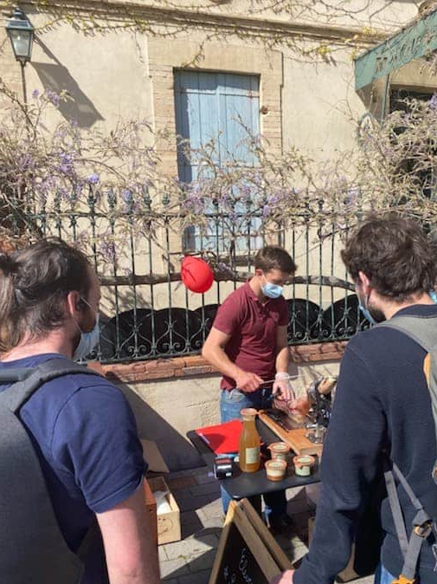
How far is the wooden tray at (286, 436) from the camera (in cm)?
302.1
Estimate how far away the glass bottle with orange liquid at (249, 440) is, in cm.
274.2
